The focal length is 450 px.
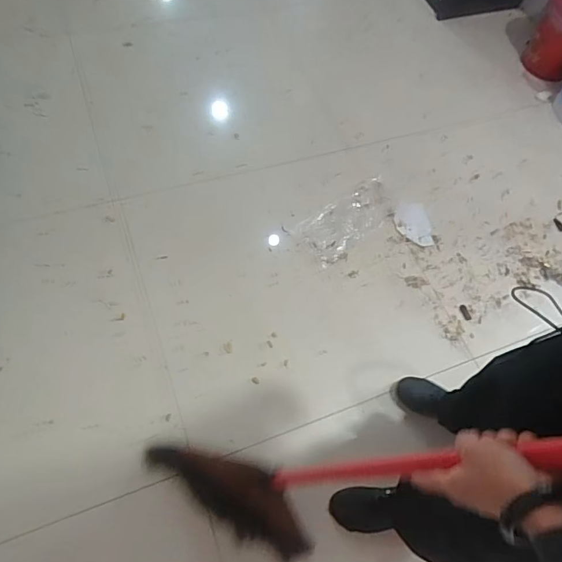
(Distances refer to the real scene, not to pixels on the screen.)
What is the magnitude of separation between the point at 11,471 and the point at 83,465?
0.15m

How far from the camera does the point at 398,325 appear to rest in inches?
52.03

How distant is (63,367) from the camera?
1.13 m

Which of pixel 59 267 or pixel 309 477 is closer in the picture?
pixel 309 477

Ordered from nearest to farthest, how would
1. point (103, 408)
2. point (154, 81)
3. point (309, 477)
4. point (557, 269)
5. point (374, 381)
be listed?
point (309, 477), point (103, 408), point (374, 381), point (557, 269), point (154, 81)

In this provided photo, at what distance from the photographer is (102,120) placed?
164.7cm

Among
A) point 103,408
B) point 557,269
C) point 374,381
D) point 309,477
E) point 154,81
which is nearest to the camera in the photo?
point 309,477

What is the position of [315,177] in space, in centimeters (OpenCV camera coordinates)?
(11.9, -35.4, 151.8)

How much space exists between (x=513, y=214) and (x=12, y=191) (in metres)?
1.70

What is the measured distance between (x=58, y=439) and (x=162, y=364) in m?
0.29

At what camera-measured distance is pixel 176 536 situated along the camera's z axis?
102.5 centimetres

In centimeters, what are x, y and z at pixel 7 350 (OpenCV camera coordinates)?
(-70.7, 17.9, 114.2)

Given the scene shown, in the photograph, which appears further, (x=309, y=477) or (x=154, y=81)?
(x=154, y=81)

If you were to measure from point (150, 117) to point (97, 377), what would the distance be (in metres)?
1.00

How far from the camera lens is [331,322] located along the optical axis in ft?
4.23

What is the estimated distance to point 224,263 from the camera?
1335mm

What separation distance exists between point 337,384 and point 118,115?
1275 millimetres

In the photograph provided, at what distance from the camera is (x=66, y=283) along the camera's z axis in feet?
4.09

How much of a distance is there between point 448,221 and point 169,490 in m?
1.17

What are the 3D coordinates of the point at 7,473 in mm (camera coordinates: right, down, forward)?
(-621, 437, 1009)

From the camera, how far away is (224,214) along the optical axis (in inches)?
55.43

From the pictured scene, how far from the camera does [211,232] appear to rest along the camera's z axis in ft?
4.53

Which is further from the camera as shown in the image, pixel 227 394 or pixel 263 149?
pixel 263 149
